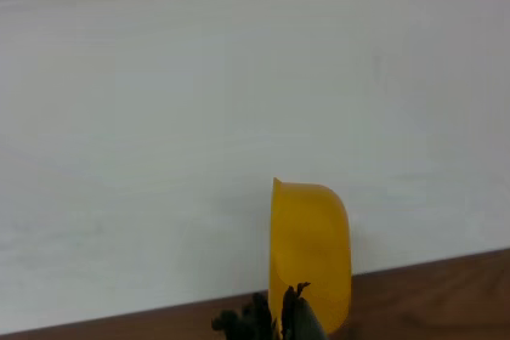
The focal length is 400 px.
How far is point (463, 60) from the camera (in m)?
0.341
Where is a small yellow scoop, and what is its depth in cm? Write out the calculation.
Location: (310, 221)
Edges: (269, 254), (350, 256)
Span in pixels = sqrt((350 - 269)^2 + (256 - 254)^2) = 81 px
Physical span: about 2.5 cm
Distance from the camera = focal length * physical span / span in pixels = 400 * 2.5 / 81 = 12.3 cm
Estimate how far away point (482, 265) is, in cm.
51.3
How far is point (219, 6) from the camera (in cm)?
27.9
